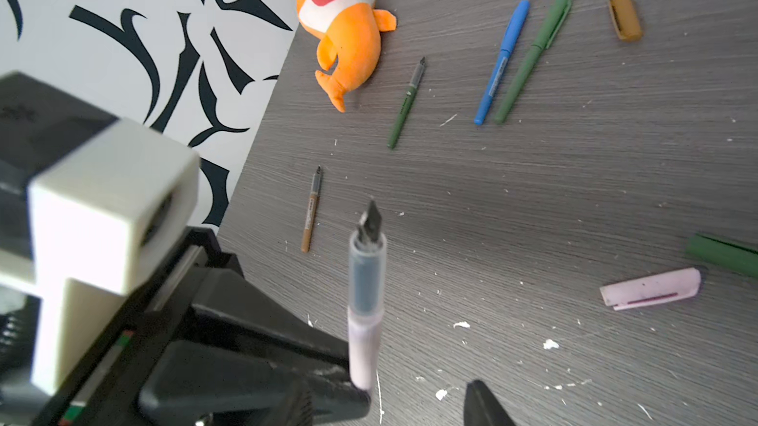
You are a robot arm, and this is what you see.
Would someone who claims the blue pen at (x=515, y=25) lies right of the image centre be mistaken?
no

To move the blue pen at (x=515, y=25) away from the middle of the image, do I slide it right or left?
right

